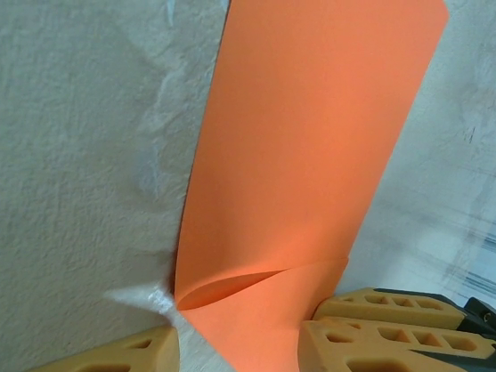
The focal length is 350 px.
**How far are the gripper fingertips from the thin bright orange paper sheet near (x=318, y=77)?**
~0.075 metres

